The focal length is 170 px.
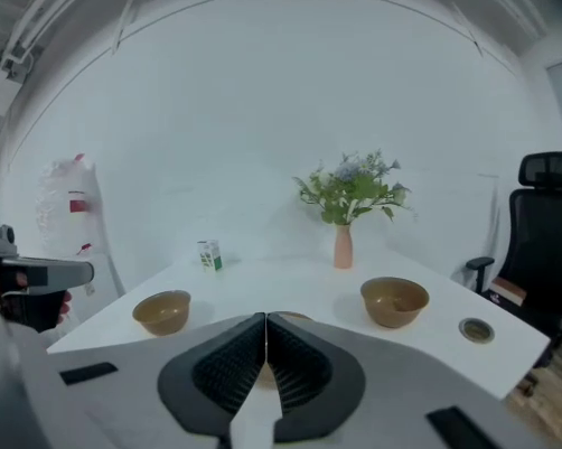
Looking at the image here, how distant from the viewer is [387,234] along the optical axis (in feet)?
2.072

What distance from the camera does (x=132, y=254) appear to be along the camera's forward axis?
631 millimetres

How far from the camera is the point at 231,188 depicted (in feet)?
1.978

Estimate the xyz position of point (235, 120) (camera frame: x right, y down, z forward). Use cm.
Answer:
(-16.3, -39.3, 56.9)

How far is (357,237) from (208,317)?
0.573m

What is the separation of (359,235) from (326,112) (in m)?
0.482

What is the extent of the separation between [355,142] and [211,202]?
587mm

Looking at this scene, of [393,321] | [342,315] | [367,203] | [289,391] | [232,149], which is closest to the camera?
[289,391]

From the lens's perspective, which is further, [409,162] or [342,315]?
[409,162]

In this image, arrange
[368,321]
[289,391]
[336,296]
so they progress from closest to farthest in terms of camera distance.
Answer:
[289,391] → [368,321] → [336,296]

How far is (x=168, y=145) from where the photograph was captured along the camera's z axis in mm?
575

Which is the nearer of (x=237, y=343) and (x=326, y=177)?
(x=237, y=343)

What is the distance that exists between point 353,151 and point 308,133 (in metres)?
0.177

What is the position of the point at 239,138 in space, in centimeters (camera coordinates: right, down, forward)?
(-15.0, -32.0, 57.9)

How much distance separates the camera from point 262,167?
23.40 inches

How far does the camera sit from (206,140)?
0.577m

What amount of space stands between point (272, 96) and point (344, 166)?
407 mm

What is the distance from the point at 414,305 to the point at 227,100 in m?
0.822

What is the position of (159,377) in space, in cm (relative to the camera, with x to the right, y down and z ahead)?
(-4.0, 5.1, 3.5)

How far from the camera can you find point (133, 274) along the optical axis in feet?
2.113

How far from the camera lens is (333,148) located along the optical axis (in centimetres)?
58.7

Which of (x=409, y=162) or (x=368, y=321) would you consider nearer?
(x=368, y=321)

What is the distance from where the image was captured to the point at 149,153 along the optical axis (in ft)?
1.893
